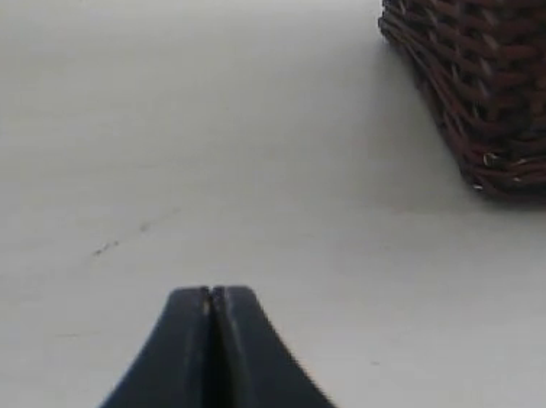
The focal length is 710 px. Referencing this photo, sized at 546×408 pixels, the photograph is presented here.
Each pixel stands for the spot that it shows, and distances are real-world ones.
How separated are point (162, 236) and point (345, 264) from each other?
0.322ft

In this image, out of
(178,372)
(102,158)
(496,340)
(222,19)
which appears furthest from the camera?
(222,19)

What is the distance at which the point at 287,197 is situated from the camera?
41.2 cm

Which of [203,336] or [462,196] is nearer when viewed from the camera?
[203,336]

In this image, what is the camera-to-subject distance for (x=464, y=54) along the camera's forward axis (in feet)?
1.38

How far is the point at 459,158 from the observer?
0.42 meters

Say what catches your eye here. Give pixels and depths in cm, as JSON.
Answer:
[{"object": "table", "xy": [34, 168], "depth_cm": 43.3}]

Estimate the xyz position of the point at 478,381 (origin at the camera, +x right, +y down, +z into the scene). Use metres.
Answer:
(0.085, 0.074, 0.318)

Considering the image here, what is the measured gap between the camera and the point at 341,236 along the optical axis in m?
0.39

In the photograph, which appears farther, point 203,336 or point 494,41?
point 494,41

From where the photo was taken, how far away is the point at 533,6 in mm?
354

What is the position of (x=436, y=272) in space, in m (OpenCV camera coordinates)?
(0.080, 0.033, 0.367)

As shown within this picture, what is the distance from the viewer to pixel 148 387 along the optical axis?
8.5 centimetres

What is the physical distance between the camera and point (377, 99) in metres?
0.49

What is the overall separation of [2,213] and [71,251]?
57 millimetres

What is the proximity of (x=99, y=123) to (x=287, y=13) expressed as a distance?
0.694 feet

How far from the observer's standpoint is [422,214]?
1.313ft

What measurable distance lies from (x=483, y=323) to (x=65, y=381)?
0.621 ft
